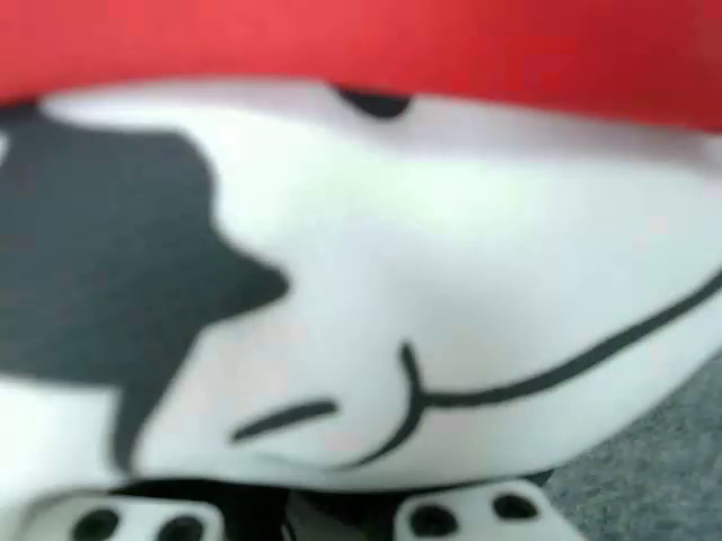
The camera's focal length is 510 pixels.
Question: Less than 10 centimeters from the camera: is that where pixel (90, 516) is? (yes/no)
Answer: yes

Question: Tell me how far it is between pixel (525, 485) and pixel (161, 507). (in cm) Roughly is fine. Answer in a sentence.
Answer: Measured point to point, pixel (525, 485) and pixel (161, 507) are 5 centimeters apart.

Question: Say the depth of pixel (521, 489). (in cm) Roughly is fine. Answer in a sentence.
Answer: In this image, the depth of pixel (521, 489) is roughly 8 centimeters.

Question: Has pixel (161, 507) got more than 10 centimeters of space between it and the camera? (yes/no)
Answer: no

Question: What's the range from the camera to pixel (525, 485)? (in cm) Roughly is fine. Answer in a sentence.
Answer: Along the camera's viewing axis, pixel (525, 485) is 8 centimeters out.

